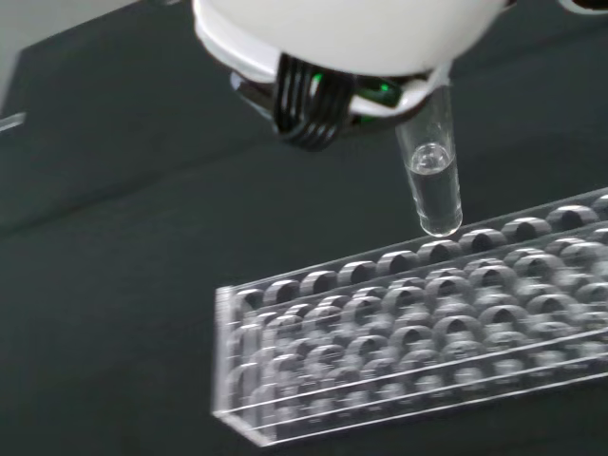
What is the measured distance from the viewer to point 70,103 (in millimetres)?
678

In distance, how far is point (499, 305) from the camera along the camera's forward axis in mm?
373

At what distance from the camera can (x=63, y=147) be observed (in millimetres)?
635

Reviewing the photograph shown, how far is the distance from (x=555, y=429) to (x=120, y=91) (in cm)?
55.0

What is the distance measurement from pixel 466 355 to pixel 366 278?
0.277ft

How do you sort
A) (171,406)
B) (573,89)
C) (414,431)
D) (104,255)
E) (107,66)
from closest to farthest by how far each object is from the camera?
(414,431) < (171,406) < (573,89) < (104,255) < (107,66)

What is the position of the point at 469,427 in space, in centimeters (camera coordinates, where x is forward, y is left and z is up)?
(34.5, -9.6, -11.7)

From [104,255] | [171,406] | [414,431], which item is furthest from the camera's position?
[104,255]

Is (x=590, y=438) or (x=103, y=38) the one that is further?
(x=103, y=38)

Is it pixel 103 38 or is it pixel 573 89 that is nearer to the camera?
pixel 573 89

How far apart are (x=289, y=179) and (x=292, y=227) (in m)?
0.052

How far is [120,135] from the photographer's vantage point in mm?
614

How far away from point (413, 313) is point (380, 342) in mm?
29

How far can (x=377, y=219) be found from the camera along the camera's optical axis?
0.449 metres

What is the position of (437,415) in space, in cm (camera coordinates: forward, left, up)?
(35.4, -7.9, -11.4)

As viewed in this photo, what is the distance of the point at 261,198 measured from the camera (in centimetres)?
49.9

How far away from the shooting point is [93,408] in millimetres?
438

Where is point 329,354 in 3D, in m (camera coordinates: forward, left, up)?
(0.388, -0.015, -0.084)

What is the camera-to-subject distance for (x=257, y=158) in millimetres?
528

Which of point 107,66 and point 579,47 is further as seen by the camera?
point 107,66

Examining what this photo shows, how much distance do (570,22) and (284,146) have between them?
264 millimetres

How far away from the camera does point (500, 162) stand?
44.0cm

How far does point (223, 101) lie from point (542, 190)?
12.70 inches
